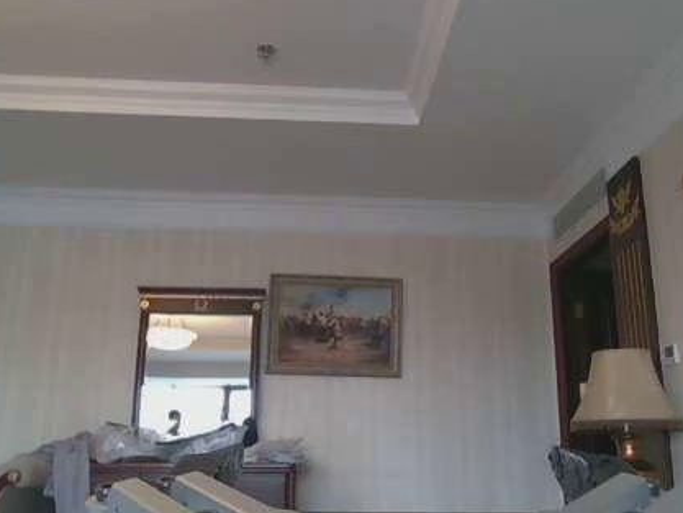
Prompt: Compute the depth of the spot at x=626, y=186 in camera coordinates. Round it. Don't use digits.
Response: Three hundred four centimetres

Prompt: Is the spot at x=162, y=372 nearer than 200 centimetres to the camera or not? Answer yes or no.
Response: No

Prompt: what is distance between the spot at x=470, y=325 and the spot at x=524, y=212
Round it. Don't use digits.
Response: Eighty-five centimetres

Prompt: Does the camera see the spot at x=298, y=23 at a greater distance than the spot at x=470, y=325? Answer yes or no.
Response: No

